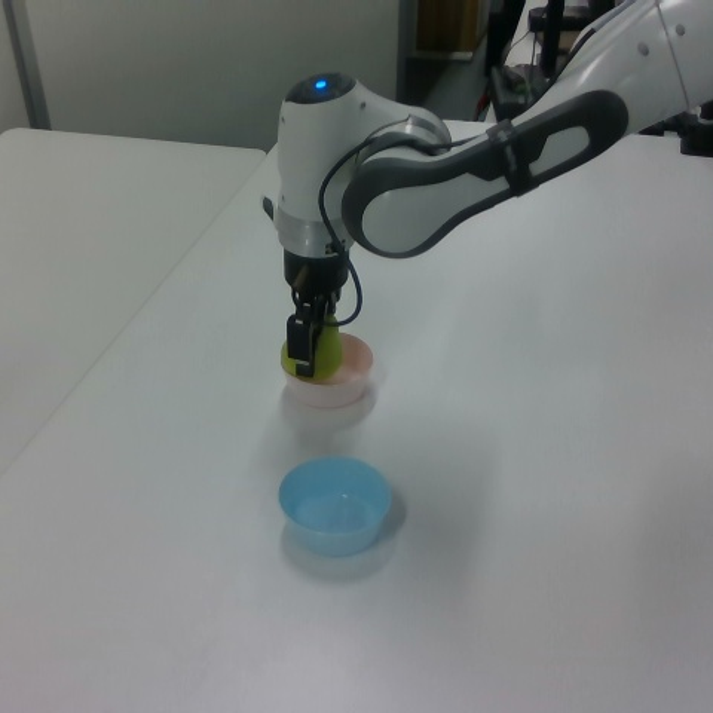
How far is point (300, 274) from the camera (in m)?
0.996
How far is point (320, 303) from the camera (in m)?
1.035
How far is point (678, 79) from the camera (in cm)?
76.4
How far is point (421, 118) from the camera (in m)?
0.893
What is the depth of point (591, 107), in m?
0.762
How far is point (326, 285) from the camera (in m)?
1.001
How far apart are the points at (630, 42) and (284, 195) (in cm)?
35.2
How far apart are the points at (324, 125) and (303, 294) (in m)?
0.207
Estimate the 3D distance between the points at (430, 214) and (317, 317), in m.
0.248
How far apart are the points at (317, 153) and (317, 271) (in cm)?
14.4
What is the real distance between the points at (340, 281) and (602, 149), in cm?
31.8
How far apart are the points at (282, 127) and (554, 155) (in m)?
0.262
